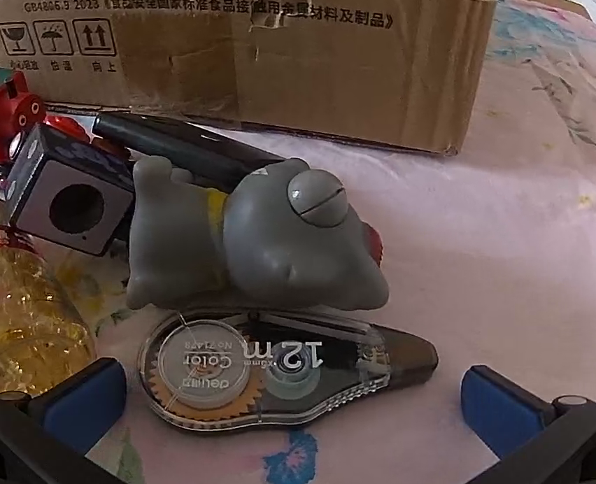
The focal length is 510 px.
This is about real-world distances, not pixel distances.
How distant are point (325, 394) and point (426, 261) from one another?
6.7cm

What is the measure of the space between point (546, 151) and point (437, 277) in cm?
10.1

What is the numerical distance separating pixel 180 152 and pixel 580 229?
15.8 cm

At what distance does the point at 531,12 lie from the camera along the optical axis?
341mm

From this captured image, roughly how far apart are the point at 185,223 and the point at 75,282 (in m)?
0.059

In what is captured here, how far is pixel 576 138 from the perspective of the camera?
234mm

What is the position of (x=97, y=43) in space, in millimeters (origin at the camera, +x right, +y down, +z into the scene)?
(-88, -87, 206)

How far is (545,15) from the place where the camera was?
34.2cm

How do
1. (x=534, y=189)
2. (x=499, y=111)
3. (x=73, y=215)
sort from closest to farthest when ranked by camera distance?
(x=73, y=215)
(x=534, y=189)
(x=499, y=111)

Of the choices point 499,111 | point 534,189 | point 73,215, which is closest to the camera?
point 73,215

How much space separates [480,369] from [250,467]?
6.8 centimetres

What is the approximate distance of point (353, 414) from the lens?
144 mm

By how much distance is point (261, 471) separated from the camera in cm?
13.2

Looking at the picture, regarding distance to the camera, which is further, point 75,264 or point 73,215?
point 75,264

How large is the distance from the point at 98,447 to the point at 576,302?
0.165 meters

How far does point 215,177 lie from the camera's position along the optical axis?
16.8 cm

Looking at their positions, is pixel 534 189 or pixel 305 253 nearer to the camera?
pixel 305 253

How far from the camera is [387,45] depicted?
180 mm

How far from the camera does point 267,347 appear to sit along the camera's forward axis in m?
0.144

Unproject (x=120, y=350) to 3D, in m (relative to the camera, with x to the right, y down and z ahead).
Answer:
(-0.056, 0.034, 0.156)

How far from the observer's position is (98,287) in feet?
0.560

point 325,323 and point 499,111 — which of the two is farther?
point 499,111

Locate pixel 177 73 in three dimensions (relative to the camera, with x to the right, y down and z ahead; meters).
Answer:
(-0.051, -0.072, 0.210)
